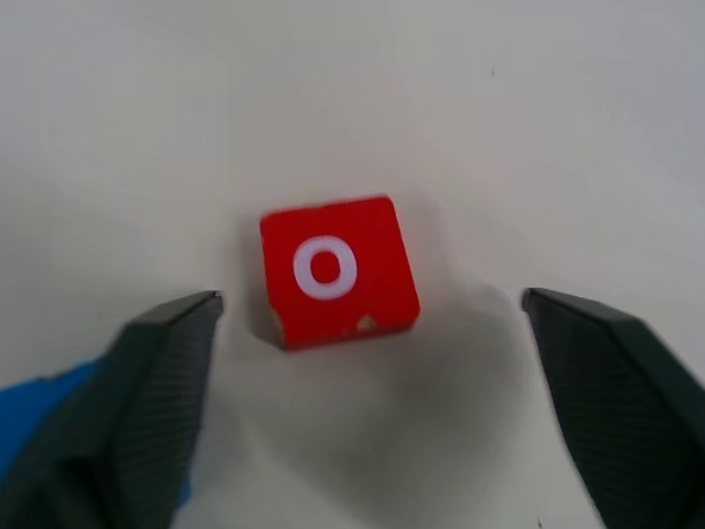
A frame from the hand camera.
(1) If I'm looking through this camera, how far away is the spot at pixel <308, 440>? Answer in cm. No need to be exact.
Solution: It's roughly 11 centimeters from the lens.
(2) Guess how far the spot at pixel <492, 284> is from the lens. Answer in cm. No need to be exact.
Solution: 12 centimeters from the camera.
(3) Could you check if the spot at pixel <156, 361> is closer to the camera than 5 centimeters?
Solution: no
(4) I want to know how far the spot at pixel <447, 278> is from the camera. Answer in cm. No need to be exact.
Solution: I'd estimate 12 centimeters.
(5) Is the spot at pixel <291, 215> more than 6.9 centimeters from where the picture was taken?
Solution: yes
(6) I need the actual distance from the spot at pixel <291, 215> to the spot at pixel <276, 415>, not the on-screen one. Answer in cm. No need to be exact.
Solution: Best guess: 5 centimeters.
